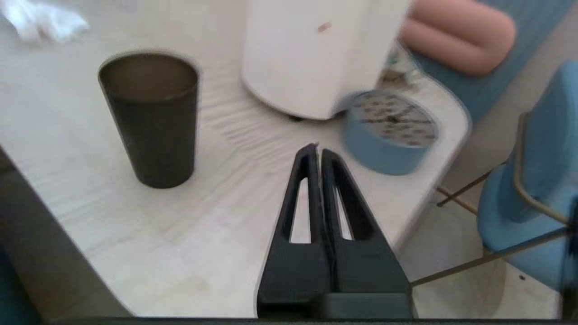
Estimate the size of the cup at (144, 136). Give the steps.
True span: about 13.0 cm
Opposite edges: (142, 183), (150, 51)
Apparent span = sqrt((150 - 142)^2 + (183 - 51)^2) = 132 px
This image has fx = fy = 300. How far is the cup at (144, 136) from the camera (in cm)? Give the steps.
Distance = focal length * true span / apparent span = 300 * 13.0 / 132 = 29.5 cm
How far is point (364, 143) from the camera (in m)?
0.381
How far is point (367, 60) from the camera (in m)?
0.390
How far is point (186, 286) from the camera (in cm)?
24.4
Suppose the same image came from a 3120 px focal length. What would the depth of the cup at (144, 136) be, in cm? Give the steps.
Distance = focal length * true span / apparent span = 3120 * 13.0 / 132 = 307.3 cm
